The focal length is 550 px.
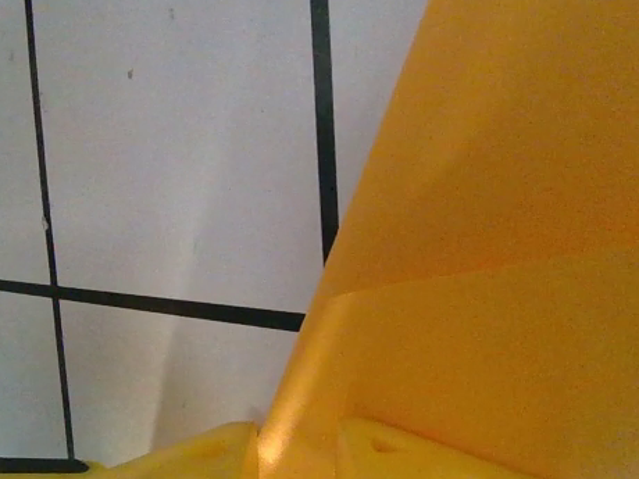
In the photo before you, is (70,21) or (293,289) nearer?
(293,289)

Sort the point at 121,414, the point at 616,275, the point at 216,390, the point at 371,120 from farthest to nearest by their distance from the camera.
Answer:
1. the point at 121,414
2. the point at 216,390
3. the point at 371,120
4. the point at 616,275

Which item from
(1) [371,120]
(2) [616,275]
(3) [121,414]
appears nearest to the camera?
(2) [616,275]

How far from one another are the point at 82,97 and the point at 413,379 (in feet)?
0.372

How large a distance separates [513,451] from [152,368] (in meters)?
0.091

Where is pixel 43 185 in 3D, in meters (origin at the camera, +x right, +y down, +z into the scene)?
(-0.082, -0.016, 0.158)

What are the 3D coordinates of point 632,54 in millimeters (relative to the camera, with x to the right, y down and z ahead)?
(40, -23, 72)

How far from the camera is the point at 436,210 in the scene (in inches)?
3.40

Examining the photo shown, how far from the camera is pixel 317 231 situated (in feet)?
0.346

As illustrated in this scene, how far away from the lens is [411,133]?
0.089m

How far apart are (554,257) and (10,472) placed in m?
0.137

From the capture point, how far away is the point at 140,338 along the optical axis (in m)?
0.139

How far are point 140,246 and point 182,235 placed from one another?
1.6cm

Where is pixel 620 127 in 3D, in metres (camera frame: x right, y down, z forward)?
(0.039, -0.015, 0.073)

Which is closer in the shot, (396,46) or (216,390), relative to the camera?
(396,46)

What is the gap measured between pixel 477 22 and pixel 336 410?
0.214ft

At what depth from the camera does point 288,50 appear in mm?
105

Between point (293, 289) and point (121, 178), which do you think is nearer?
point (293, 289)

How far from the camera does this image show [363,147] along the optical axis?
0.322ft

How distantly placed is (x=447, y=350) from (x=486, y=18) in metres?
0.049

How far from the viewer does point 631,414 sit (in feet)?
0.243

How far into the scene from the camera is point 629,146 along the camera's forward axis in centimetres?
7.3

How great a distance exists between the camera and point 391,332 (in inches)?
3.44
